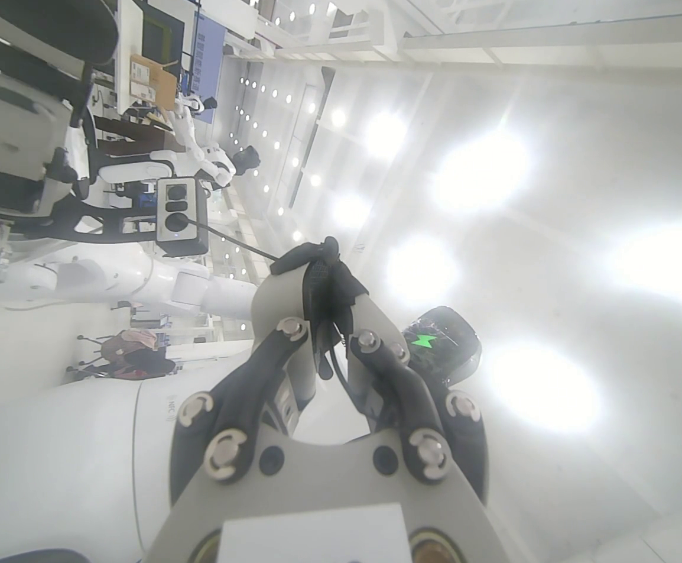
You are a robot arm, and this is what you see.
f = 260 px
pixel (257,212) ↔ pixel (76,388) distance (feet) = 25
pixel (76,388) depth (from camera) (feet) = 1
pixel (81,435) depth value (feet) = 1
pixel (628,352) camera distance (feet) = 8
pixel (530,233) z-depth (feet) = 10
